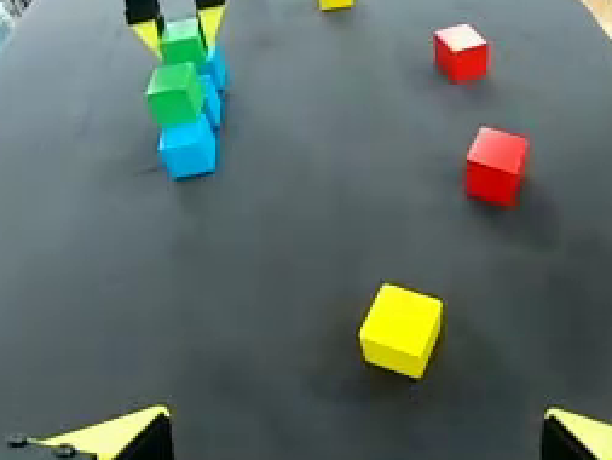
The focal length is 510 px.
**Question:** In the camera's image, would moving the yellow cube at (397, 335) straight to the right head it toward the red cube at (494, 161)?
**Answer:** Yes.

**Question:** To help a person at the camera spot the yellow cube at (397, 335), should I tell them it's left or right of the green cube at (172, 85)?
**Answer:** Right.

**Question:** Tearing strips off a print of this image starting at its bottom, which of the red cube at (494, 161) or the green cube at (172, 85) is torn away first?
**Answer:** The red cube.

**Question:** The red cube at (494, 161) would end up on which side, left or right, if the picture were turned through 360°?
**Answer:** Right.

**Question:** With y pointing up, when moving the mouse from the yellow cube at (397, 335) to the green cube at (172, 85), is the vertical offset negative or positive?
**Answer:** Positive.

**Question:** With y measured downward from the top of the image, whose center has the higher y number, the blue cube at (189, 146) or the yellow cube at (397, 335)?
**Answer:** The yellow cube.

